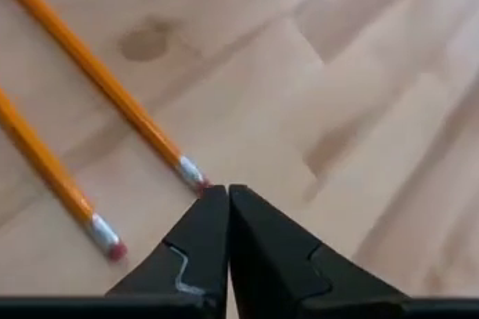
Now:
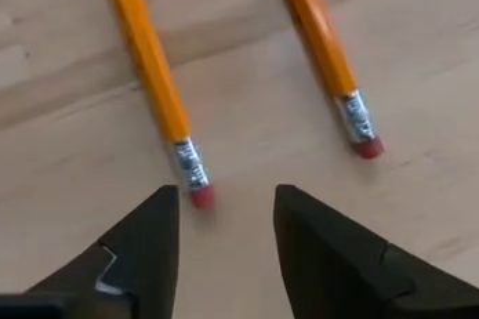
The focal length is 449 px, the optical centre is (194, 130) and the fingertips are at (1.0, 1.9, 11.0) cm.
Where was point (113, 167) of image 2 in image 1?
[51, 256]
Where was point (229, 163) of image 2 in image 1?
[127, 226]
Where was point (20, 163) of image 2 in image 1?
out of view
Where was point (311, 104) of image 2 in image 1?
[162, 175]
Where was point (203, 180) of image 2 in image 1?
[115, 239]
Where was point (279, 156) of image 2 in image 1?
[155, 213]
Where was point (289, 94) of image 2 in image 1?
[147, 174]
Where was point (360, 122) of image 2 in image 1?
[194, 175]
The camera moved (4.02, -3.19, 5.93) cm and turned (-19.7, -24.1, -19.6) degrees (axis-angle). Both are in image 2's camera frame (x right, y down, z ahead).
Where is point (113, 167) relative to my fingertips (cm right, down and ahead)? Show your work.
Same point in image 1: (51, 256)
Lens distortion: small
Without the rotation = (51, 256) rotated by (19.7, 24.1, 19.6) degrees = (238, 77)
Disparity in x = 238 - 113 = 125 px
Pixels from centre = 238 - 194 = 44 px
Depth = (focal length * move right - pixels from centre * move ahead) / disparity = (449 * 4.02 - 44 * 5.93) / 125 = (1804.98 - 260.92) / 125 = 1544.06 / 125 = 12.4 cm
Right of the camera = (x - centre x) * depth / focal length = (113 - 194) * 12.4 / 449 = -2.2 cm
Down from the camera = (y - centre y) * depth / focal length = (167 - 130) * 12.4 / 449 = 1.0 cm
Offset = (right, down, depth) - fingertips = (-2.2, 1.0, 12.4) - (1.0, 1.9, 11.0) = (-3.2, -0.9, 1.4) cm
Would the fingertips close on that exact spot? no
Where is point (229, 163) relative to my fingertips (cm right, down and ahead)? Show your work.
Same point in image 1: (127, 226)
Lens distortion: small
Without the rotation = (127, 226) rotated by (19.7, 24.1, 19.6) degrees = (315, 76)
Disparity in y = 76 - 163 = -87 px
Pixels from centre = 76 - 130 = -54 px
Depth = (focal length * move down - pixels from centre * move ahead) / disparity = (449 * (-3.19) - (-54) * 5.93) / (-87) = (-1432.31 - (-320.22)) / (-87) = -1112.09 / (-87) = 12.8 cm
Right of the camera = (x - centre x) * depth / focal length = (229 - 194) * 12.8 / 449 = 1.0 cm
Down from the camera = (y - centre y) * depth / focal length = (163 - 130) * 12.8 / 449 = 0.9 cm
Offset = (right, down, depth) - fingertips = (1.0, 0.9, 12.8) - (1.0, 1.9, 11.0) = (0.0, -1.0, 1.8) cm
Would the fingertips close on that exact spot? no
